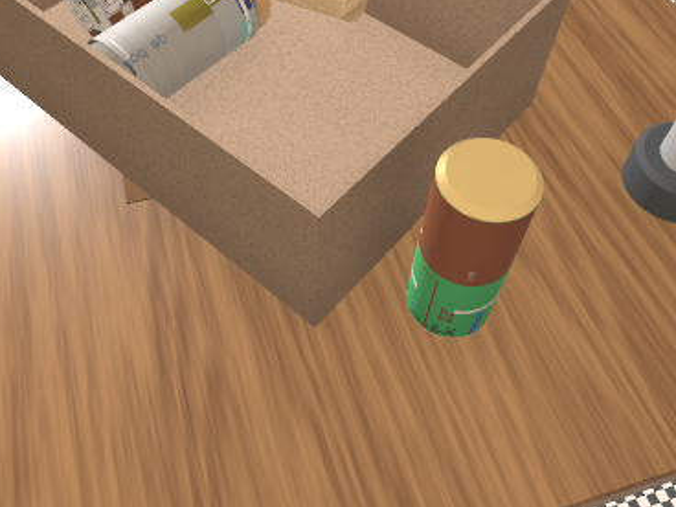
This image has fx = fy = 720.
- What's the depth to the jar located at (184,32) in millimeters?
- 512 millimeters
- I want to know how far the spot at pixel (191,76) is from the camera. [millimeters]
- 534 millimeters
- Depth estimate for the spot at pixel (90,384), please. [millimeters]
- 431 millimeters
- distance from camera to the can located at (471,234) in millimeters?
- 361 millimeters
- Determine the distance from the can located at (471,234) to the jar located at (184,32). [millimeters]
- 278 millimeters
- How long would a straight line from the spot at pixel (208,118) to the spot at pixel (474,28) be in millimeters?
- 216 millimeters
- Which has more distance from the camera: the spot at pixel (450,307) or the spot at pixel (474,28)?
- the spot at pixel (474,28)
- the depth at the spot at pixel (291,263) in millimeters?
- 416 millimeters
